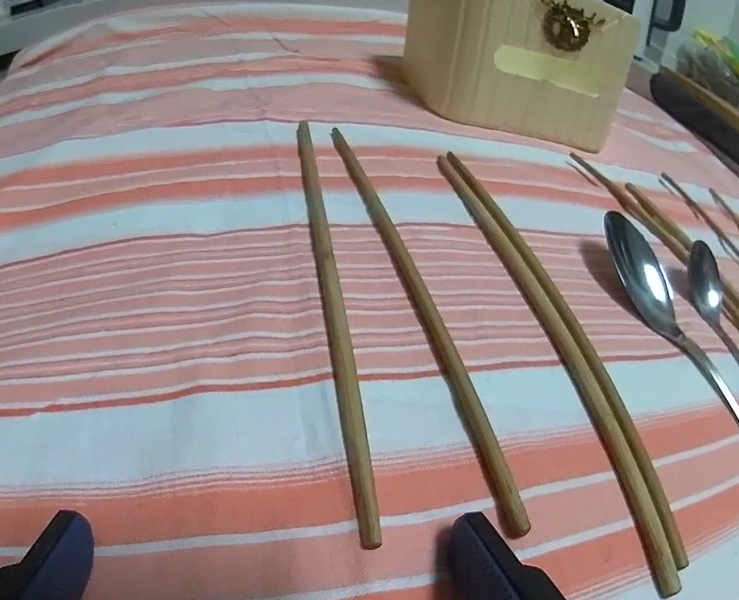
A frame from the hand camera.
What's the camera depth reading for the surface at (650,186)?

~33 cm.

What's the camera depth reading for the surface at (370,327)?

~16 cm.

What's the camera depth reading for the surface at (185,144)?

~24 cm.

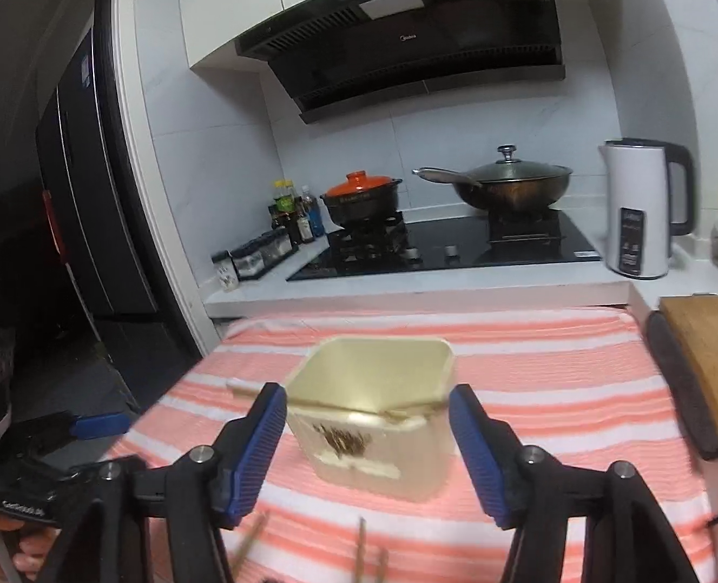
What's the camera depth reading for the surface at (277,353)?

~63 cm.

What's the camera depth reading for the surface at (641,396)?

~29 cm.

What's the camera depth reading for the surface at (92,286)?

~112 cm.

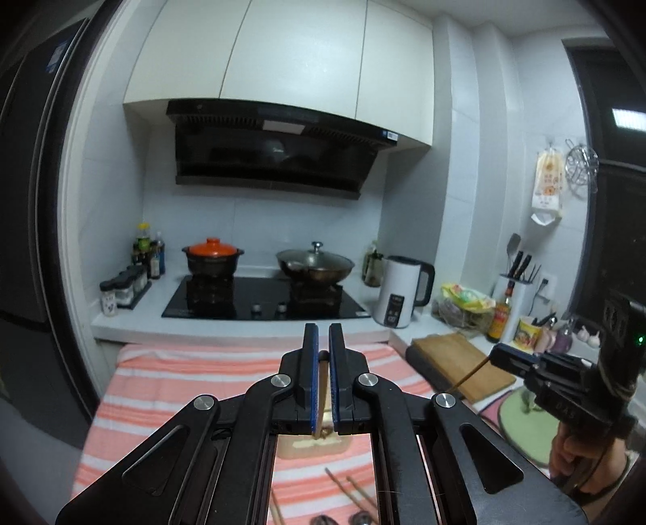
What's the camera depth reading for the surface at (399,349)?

~77 cm.

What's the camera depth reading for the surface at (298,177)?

~106 cm.

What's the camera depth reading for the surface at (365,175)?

~109 cm.

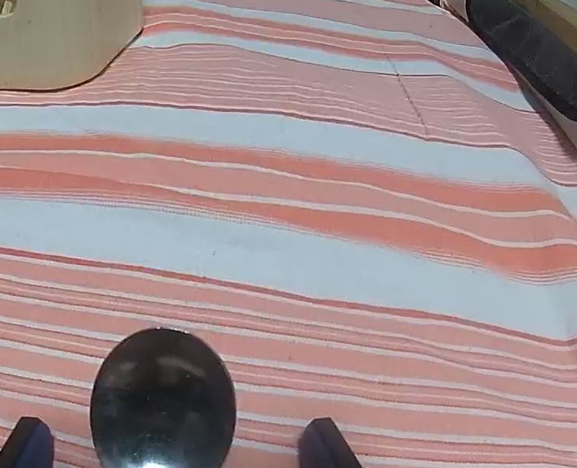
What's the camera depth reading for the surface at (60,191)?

~17 cm.

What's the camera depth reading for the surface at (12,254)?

~14 cm.

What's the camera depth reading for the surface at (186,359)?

~10 cm.

